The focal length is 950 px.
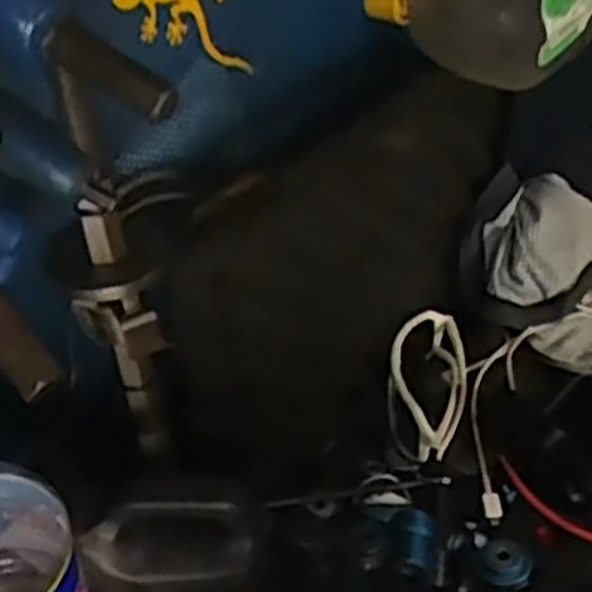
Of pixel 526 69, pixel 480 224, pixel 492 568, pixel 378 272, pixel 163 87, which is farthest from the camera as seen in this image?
pixel 480 224

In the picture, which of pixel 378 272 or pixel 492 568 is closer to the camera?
pixel 492 568

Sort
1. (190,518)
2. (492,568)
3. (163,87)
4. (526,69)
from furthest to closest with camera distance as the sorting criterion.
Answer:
(492,568)
(190,518)
(526,69)
(163,87)

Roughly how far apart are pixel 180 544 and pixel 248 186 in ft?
0.664

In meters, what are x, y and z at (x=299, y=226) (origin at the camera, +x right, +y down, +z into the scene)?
(0.003, -0.042, 0.593)

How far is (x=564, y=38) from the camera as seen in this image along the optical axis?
0.316 meters

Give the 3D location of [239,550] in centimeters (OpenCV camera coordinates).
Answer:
(-3.0, 13.7, 50.1)

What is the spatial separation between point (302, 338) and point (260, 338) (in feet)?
0.170

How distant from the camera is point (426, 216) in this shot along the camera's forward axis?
0.728 m

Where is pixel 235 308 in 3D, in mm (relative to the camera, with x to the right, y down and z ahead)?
(-35, 8, 552)

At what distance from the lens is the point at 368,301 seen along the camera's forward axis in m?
0.692

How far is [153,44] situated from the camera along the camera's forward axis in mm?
546

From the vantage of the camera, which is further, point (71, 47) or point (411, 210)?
point (411, 210)

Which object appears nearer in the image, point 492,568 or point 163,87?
point 163,87

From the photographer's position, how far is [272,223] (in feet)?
1.862

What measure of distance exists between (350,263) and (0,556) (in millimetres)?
306

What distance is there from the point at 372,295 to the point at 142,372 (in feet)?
0.688

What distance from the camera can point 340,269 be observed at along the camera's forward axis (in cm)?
65.4

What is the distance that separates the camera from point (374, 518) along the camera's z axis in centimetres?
65.6

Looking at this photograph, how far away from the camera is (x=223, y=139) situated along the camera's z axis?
611 mm

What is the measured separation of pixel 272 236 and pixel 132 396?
0.126 m

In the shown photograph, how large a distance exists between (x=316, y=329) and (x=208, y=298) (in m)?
0.143

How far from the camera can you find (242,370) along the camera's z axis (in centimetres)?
60.1
